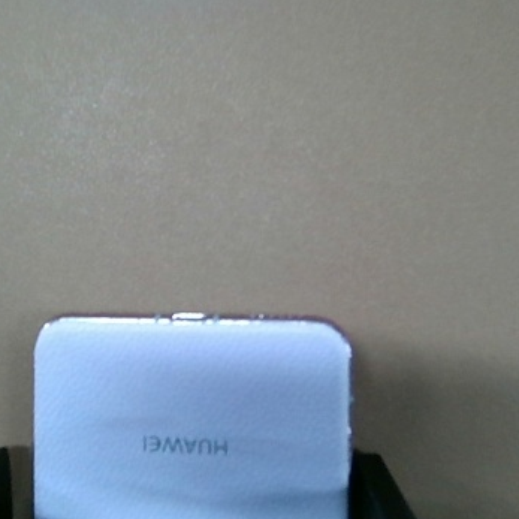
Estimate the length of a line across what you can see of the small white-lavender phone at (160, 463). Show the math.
Actual size ≈ 7.0 cm
Edge pixels: (35, 463), (349, 463)
Apparent size = 349 − 35 = 314 px
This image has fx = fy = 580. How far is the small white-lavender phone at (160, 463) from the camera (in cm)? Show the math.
Distance from the camera = focal length × actual size ÷ apparent size = 580 × 7.0 ÷ 314 = 12.9 cm
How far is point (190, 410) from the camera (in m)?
0.128
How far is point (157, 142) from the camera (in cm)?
15.3
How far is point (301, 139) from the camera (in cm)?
15.2
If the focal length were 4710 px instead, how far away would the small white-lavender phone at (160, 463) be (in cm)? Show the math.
Distance from the camera = focal length × actual size ÷ apparent size = 4710 × 7.0 ÷ 314 = 105.0 cm
